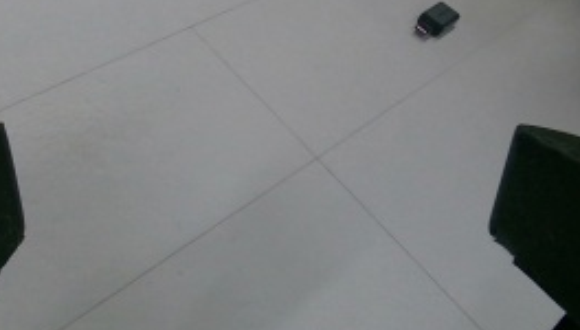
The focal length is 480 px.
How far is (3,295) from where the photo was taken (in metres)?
0.147

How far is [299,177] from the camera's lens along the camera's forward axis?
0.203 m

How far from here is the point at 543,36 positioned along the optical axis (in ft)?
0.968

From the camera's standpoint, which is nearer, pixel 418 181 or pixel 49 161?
pixel 49 161

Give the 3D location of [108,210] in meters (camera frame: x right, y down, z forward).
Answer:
(-0.069, 0.017, 0.173)

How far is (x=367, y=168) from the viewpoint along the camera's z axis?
21.4 cm

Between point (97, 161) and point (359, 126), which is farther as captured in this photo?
point (359, 126)

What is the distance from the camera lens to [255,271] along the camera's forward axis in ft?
0.577

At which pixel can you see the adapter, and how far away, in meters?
(440,20), 0.269 meters

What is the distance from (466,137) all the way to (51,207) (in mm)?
187

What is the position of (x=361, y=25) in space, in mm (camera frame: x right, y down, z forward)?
(37, -74, 264)

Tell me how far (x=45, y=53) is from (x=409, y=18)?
7.56 inches

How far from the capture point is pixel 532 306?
0.198 m

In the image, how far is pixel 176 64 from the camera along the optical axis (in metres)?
0.220

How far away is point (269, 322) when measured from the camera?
6.59 inches

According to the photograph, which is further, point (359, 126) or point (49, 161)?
point (359, 126)

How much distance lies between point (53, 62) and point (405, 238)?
17.0 centimetres

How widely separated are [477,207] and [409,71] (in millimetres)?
78
